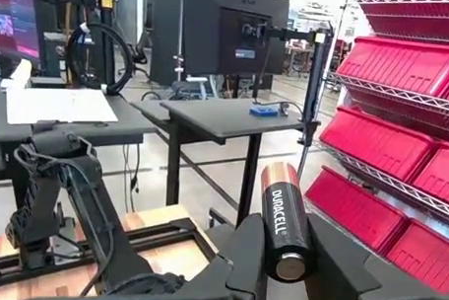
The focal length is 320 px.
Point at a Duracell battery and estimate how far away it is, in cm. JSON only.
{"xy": [288, 244], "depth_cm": 8.6}
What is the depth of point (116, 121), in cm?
104.3
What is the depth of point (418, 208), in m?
1.339
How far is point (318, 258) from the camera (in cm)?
8.2
